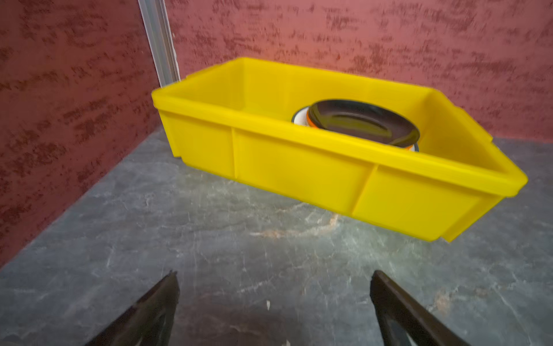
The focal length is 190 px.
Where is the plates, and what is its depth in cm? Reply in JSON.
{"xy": [363, 123], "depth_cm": 30.2}
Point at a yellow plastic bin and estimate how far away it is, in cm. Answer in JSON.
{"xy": [298, 170], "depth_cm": 21.8}
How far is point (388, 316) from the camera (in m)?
0.08
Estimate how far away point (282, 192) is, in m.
0.25
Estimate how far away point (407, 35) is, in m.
0.37
